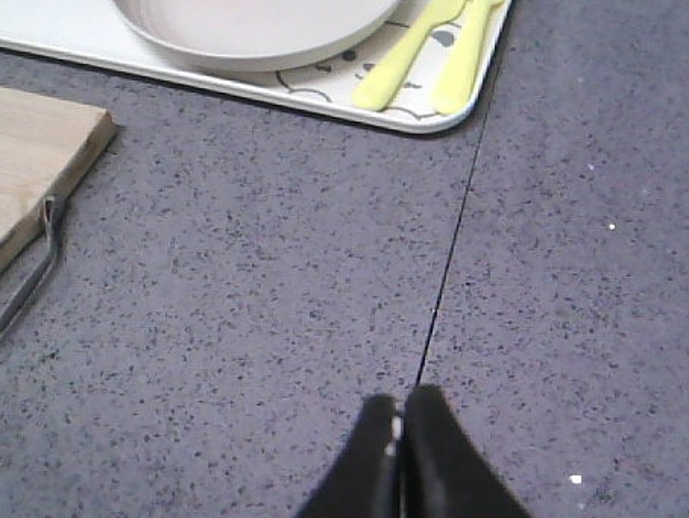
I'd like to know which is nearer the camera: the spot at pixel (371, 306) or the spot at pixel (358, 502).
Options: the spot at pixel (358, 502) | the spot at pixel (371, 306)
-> the spot at pixel (358, 502)
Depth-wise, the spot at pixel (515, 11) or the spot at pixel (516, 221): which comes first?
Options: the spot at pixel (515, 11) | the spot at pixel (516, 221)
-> the spot at pixel (516, 221)
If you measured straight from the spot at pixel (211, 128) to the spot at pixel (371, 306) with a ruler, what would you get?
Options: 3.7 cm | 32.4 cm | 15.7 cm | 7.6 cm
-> 15.7 cm
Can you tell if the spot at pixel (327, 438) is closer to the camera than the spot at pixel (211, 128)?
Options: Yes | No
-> Yes
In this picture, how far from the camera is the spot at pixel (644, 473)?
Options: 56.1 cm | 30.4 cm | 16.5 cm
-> 30.4 cm
